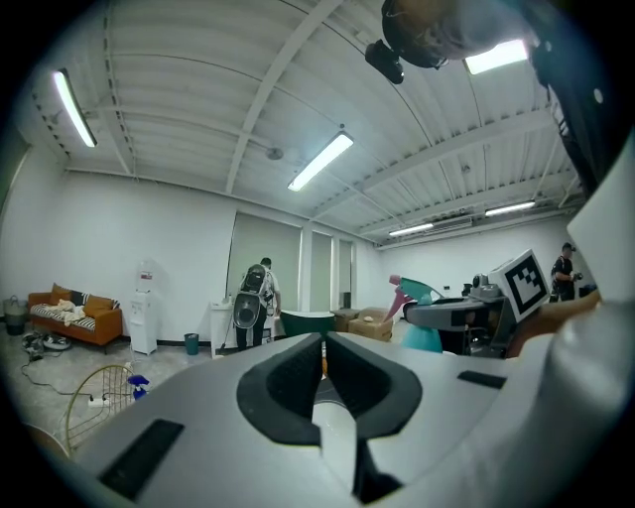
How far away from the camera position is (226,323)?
71.70 inches

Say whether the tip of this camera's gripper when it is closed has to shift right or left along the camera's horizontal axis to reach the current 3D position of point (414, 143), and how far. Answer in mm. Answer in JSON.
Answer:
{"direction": "right", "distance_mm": 1186}

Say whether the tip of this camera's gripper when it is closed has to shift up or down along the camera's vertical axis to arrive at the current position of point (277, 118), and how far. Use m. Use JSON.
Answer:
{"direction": "up", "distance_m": 1.523}

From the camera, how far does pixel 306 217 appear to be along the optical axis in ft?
10.936

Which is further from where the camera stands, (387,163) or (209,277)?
(209,277)

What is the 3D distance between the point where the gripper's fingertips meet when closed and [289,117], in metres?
1.922

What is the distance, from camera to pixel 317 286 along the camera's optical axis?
11.611 feet

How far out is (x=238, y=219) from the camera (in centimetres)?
266.2

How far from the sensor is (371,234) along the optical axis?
438.5cm

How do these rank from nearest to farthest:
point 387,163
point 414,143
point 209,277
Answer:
point 414,143
point 387,163
point 209,277

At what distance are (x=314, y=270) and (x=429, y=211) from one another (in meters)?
2.947

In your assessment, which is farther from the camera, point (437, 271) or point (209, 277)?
point (437, 271)

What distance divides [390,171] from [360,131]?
2.509ft

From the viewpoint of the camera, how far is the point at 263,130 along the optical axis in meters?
1.388

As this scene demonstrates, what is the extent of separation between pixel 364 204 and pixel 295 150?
1.964 m

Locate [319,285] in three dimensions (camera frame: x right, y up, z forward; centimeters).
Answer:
(2.8, -74.8, 357.6)

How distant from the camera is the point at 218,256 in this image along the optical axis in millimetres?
2321

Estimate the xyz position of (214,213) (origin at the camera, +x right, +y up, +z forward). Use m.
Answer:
(-1.881, 0.739, 2.337)

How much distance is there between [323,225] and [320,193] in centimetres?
117.0

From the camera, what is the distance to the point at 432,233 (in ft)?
11.580

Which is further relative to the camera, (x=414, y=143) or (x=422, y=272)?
(x=422, y=272)

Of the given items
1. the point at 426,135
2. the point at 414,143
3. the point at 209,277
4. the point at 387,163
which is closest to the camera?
the point at 426,135

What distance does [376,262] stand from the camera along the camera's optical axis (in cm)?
485.1

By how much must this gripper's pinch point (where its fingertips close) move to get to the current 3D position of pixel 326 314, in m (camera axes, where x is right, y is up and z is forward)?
(0.164, -1.217, 2.941)

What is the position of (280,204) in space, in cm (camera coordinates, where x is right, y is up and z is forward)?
(-79.5, 102.7, 294.3)

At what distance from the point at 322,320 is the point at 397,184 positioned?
2800mm

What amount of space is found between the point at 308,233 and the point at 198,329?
2907mm
